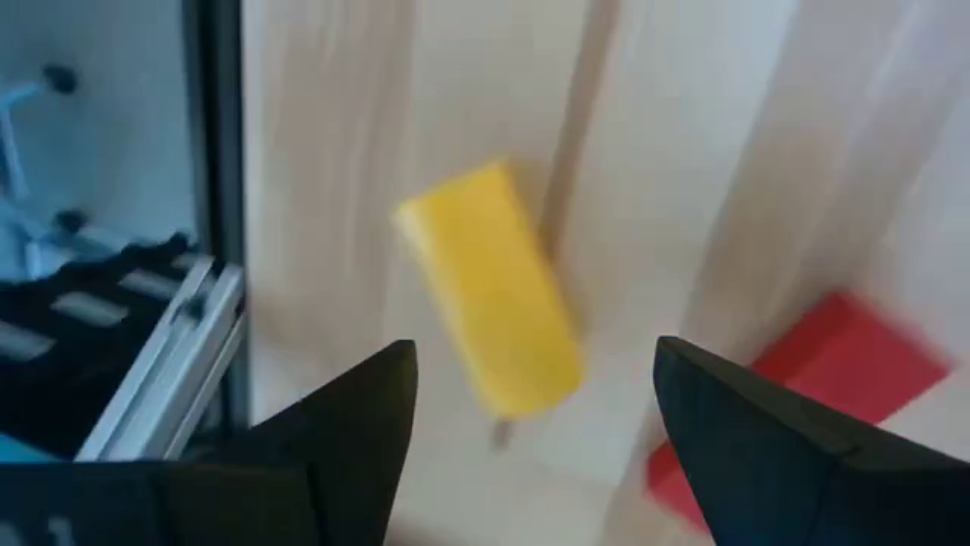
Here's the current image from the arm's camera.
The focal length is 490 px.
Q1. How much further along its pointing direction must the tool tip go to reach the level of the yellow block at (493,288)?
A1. Approx. 2.4 centimetres.

